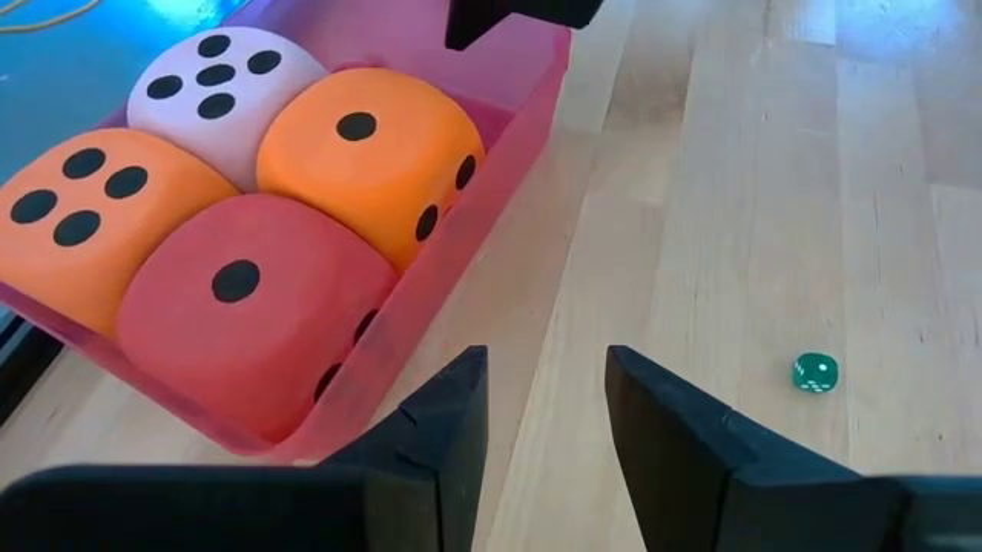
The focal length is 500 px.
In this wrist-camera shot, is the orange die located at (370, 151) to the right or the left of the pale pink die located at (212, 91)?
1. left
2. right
2. right
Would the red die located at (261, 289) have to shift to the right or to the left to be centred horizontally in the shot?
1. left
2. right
2. right
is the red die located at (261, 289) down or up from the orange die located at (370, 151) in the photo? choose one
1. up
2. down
2. down
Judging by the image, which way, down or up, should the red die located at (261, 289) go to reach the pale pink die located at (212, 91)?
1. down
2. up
2. up
